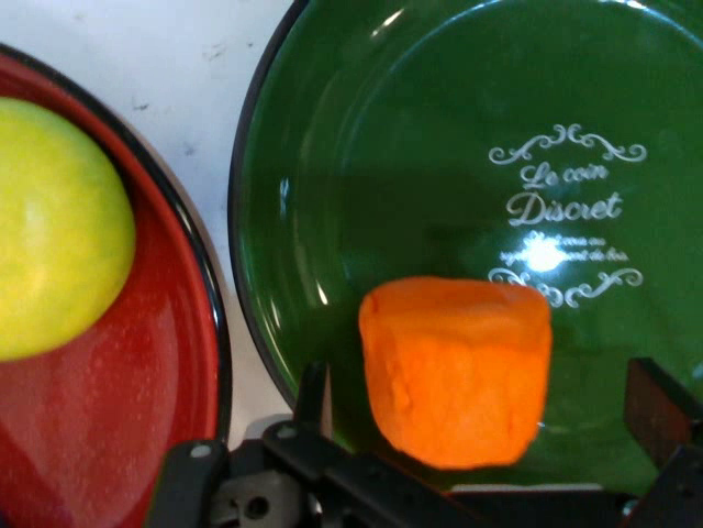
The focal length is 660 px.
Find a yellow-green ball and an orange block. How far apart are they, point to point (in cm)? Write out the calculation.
Yellow-green ball: pixel (55, 231), depth ≈ 19.7 cm
Orange block: pixel (456, 374), depth ≈ 19.1 cm
Gap in the image plane ≈ 12.4 cm
Depth gap = 19.7 - 19.1 = 0.6 cm
Straight-line distance = sqrt(gap in the image plane^2 + depth gap^2) = sqrt(12.4^2 + 0.6^2) = 12.4 cm
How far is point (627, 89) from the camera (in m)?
0.24
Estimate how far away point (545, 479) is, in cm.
24.0
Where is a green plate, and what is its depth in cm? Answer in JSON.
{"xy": [417, 165], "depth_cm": 24.6}
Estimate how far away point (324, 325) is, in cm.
24.5
